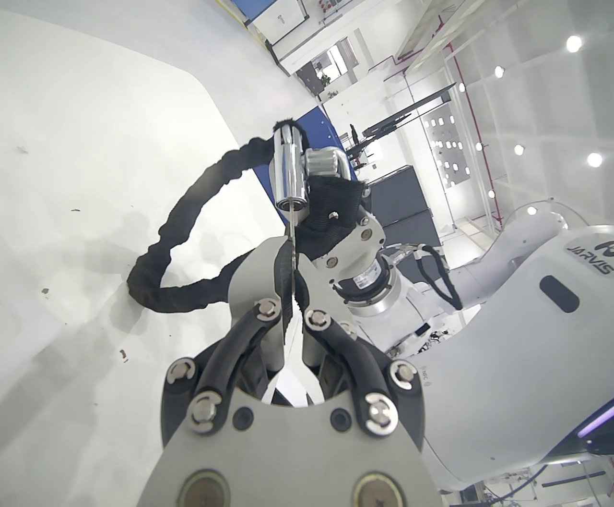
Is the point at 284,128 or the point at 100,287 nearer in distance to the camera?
the point at 284,128

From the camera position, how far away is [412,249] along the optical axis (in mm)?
250

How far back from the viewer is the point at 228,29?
121.01 inches

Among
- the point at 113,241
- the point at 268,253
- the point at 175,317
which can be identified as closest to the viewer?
the point at 268,253

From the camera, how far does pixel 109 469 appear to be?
16.1cm

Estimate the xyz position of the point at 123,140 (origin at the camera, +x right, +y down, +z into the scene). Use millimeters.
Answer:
(-226, -154, 291)

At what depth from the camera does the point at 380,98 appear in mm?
6220

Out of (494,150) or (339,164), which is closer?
(339,164)

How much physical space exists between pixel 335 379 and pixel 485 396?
377 millimetres

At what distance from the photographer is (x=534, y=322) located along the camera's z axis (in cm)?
28.5

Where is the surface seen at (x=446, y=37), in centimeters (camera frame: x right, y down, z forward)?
(353.9, -508.4, 483.0)

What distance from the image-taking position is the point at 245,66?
122.36 inches

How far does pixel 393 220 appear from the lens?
11.763 feet

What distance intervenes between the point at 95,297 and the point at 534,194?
7.33 metres

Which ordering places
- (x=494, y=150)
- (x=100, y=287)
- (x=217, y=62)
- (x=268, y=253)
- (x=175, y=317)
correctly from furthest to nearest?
(x=494, y=150), (x=217, y=62), (x=175, y=317), (x=100, y=287), (x=268, y=253)

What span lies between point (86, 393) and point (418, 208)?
3949 millimetres

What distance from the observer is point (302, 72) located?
5.64 metres

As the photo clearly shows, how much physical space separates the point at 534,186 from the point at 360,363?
23.586ft

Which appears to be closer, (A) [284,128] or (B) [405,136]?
(A) [284,128]

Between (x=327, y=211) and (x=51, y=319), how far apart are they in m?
0.23

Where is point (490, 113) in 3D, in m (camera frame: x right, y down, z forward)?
(4.641, -3.387, 5.034)

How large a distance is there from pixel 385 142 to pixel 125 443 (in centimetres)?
653.3

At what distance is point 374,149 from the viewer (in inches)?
216.93
